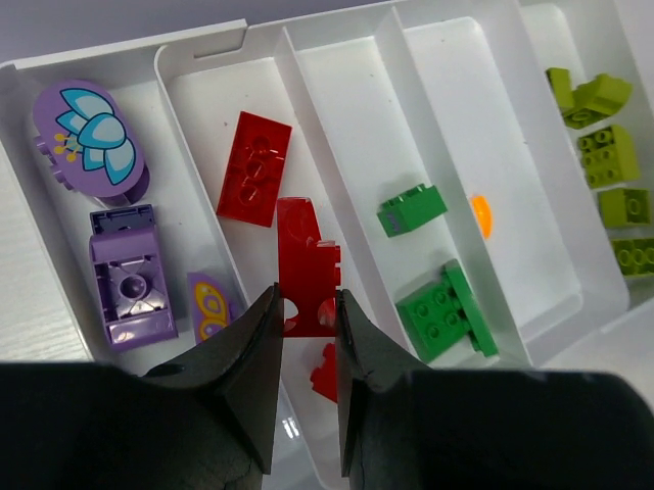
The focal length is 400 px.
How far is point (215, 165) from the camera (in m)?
0.247
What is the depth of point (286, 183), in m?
0.261
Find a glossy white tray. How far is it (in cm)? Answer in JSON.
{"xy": [221, 39], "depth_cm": 22.9}
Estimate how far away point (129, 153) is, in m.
0.206
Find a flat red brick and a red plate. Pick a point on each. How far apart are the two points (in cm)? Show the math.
Flat red brick: at (306, 255), depth ~ 13.2 cm
Red plate: at (253, 168), depth ~ 23.6 cm
Offset in the image plane ~ 6.1 cm
Depth offset = 23.6 - 13.2 = 10.4 cm
Straight-line distance = sqrt(offset in the image plane**2 + depth offset**2) = sqrt(6.1**2 + 10.4**2) = 12.1 cm
